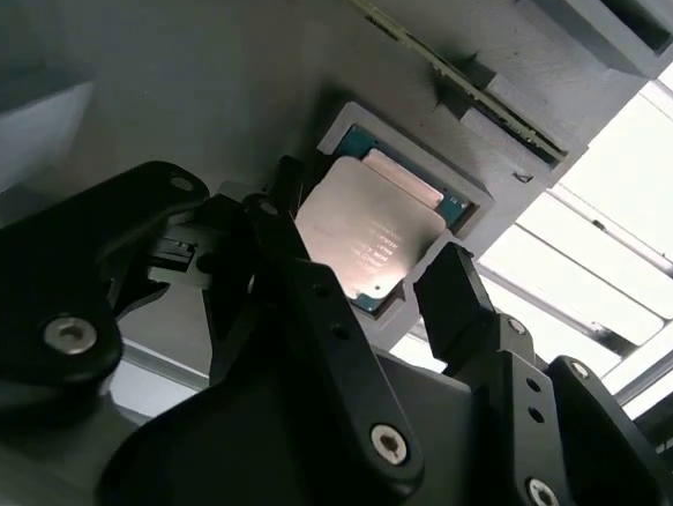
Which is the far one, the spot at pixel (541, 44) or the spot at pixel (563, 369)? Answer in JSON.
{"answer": "spot at pixel (541, 44)"}
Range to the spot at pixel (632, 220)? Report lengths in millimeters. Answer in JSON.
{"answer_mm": 169}
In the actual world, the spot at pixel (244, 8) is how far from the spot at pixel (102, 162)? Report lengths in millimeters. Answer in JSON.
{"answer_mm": 69}
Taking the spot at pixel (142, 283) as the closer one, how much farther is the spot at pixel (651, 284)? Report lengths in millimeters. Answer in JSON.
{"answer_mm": 87}
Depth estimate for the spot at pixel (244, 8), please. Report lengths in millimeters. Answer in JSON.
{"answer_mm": 127}
